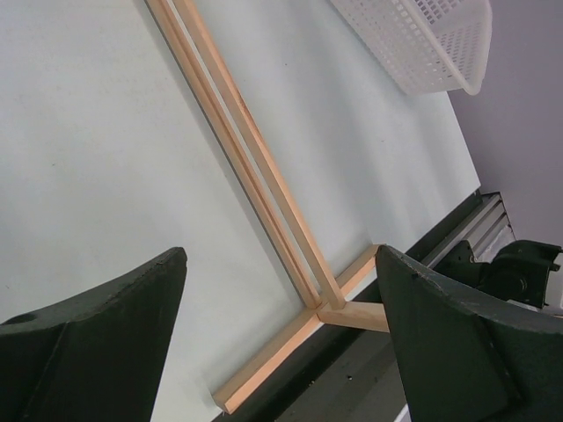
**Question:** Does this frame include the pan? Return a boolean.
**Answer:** false

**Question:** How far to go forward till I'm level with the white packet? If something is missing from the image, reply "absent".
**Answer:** absent

